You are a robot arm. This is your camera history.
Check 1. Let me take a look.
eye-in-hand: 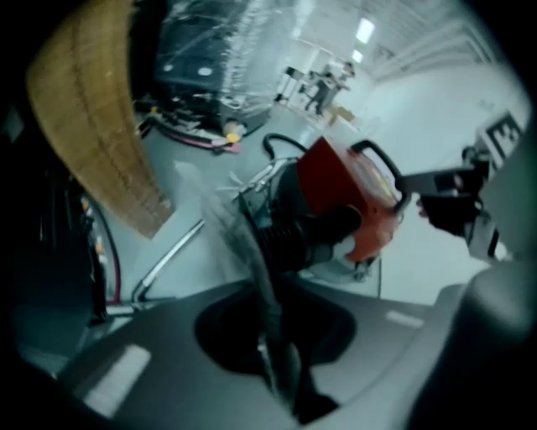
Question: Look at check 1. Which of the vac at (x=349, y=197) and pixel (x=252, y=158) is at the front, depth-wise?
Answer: The vac at (x=349, y=197).

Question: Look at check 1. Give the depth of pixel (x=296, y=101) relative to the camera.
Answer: 2905 millimeters.

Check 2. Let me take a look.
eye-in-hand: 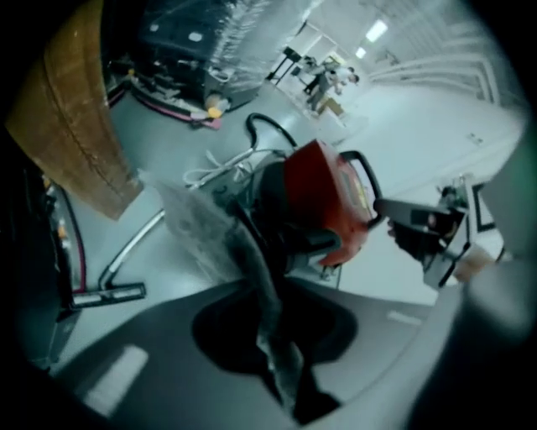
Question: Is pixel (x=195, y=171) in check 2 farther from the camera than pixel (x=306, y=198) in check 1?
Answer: Yes.

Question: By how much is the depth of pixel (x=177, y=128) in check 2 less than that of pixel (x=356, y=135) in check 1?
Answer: 1490 millimeters.

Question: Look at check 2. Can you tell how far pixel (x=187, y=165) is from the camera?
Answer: 447 millimeters.

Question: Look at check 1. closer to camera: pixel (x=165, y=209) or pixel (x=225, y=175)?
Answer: Pixel (x=165, y=209).

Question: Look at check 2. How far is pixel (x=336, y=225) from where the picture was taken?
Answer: 127 millimeters.

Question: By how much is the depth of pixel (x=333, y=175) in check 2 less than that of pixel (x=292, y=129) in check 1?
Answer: 980 millimeters.

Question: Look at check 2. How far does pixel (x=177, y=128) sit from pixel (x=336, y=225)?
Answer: 735 millimeters.

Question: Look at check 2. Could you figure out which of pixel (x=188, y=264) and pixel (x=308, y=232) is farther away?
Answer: Pixel (x=188, y=264).

